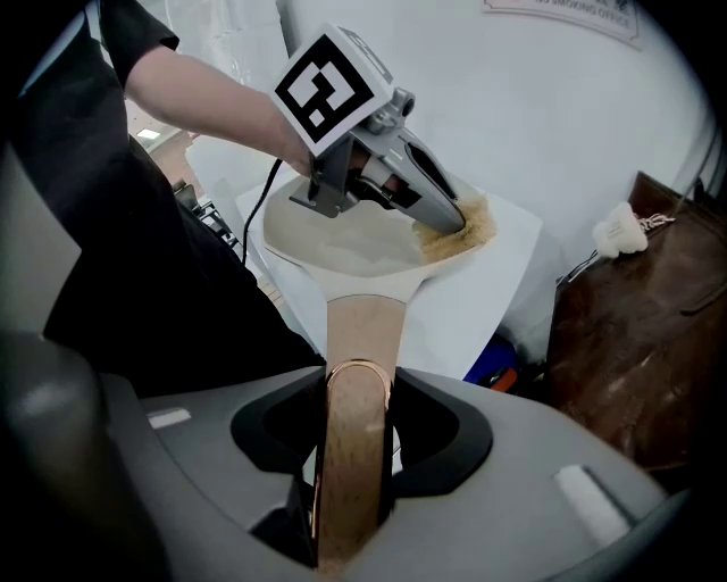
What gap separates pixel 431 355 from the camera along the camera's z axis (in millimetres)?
138

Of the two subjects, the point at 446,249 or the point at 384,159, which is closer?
the point at 384,159

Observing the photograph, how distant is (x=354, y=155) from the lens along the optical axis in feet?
0.33

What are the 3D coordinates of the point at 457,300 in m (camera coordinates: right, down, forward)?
(0.096, 0.015, 0.164)

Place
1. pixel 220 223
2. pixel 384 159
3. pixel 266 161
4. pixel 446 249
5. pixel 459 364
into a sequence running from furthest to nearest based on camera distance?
1. pixel 220 223
2. pixel 266 161
3. pixel 446 249
4. pixel 459 364
5. pixel 384 159

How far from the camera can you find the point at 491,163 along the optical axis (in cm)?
25.4

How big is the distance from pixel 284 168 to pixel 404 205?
61.6 centimetres

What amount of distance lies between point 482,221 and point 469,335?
0.11 metres

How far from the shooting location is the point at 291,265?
223mm

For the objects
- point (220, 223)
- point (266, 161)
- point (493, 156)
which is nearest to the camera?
point (493, 156)

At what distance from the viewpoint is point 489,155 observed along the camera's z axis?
0.810ft

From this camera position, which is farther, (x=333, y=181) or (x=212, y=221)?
(x=212, y=221)

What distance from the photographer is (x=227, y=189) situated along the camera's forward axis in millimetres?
440

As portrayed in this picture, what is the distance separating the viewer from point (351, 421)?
2.64 inches

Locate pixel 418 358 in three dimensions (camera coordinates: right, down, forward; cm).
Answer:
(4.7, 6.3, 13.9)

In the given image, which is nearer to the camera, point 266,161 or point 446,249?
point 446,249

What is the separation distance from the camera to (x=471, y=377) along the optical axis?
0.43m

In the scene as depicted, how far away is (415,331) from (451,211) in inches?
4.37

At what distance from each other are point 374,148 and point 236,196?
63.3 centimetres

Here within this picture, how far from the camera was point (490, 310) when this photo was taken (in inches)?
5.94

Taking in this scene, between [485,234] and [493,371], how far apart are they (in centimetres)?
49.9

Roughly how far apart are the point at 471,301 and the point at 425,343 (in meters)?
0.07

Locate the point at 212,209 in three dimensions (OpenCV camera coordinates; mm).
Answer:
(-1905, -957, 1632)
